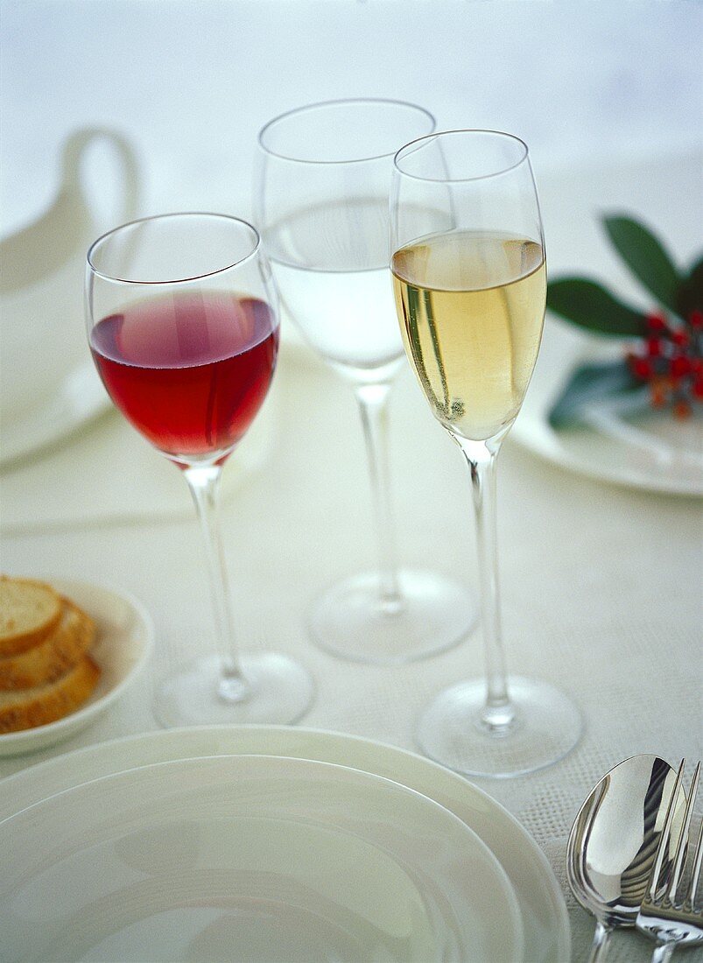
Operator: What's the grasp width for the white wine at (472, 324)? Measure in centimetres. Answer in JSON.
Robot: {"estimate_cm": 4.8}
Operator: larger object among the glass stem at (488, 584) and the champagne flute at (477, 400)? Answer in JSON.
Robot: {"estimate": "champagne flute"}
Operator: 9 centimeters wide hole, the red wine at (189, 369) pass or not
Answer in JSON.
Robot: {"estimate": true}
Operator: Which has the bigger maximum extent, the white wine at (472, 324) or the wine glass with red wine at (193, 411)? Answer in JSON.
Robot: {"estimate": "wine glass with red wine"}
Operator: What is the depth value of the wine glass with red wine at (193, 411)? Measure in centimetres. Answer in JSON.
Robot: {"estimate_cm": 60.5}
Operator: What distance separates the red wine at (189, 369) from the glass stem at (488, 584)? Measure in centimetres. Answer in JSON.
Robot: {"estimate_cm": 13.6}
